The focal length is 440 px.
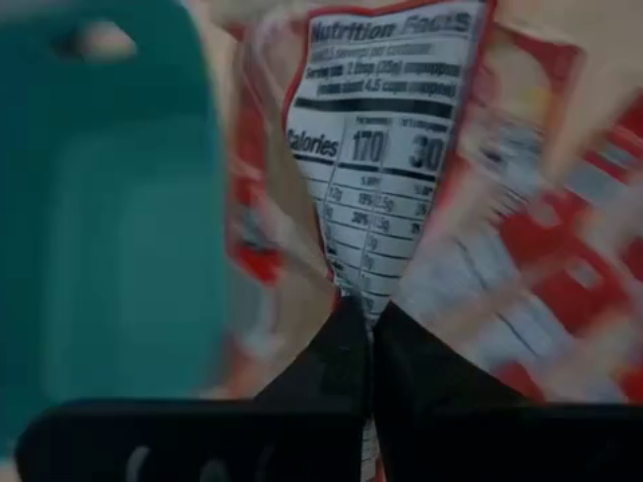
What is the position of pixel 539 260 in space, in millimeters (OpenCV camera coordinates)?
(143, 13, 281)

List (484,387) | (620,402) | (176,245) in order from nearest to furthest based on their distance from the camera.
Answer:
(484,387)
(620,402)
(176,245)

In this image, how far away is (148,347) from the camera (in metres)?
0.30

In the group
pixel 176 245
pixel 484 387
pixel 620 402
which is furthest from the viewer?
pixel 176 245

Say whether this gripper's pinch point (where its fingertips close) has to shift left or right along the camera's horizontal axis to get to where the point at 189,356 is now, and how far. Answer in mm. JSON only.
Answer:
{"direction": "left", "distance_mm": 101}

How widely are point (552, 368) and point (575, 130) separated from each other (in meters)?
0.20

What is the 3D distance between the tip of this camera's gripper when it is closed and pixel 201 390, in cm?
20.5

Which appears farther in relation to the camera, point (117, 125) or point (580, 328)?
point (117, 125)

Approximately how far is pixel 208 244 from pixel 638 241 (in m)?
0.31

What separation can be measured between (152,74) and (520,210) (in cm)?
26.6

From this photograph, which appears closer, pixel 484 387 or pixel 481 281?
pixel 484 387

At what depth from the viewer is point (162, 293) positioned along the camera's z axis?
30.9cm

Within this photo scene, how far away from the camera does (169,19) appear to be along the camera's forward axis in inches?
10.18

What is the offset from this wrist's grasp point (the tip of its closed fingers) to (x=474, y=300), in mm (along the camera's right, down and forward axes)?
(86, 18, 168)

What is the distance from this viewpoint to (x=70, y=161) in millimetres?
339

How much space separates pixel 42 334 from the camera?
31.7cm

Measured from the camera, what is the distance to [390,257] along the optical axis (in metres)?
0.10

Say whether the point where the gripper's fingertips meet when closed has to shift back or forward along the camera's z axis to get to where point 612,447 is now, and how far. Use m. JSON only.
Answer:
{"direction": "back", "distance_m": 0.074}

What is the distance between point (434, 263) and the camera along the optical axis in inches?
11.26

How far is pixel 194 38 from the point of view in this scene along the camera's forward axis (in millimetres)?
265

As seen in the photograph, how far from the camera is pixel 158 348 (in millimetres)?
296

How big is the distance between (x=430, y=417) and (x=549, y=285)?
25.5 centimetres

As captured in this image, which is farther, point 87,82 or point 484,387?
point 87,82

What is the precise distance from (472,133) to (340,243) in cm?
25.8

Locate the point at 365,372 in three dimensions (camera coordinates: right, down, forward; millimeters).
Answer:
(7, 22, 72)

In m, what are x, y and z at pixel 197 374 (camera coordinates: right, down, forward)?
(-0.081, 0.087, 0.283)

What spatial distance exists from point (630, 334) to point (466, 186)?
15.0 cm
